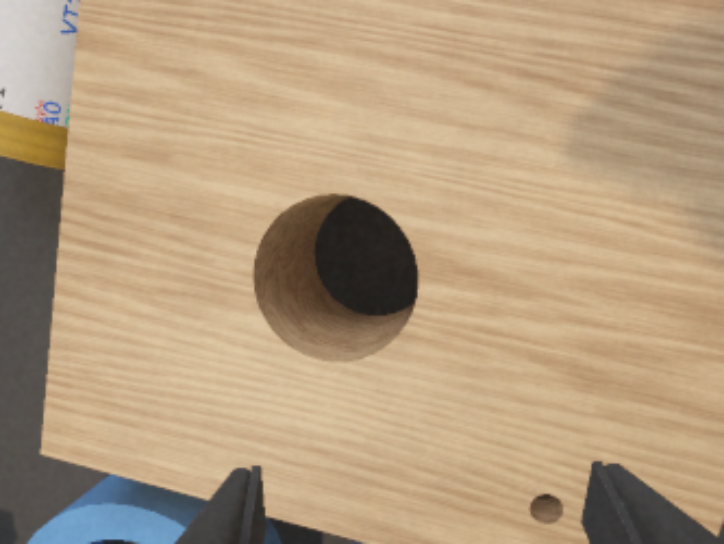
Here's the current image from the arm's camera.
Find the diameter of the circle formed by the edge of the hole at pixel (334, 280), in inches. 1.9
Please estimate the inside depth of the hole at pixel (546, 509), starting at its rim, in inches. 0.7
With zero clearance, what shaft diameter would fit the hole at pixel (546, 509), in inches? 0.4
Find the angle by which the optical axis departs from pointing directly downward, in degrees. 12
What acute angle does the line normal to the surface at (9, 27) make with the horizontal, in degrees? 83
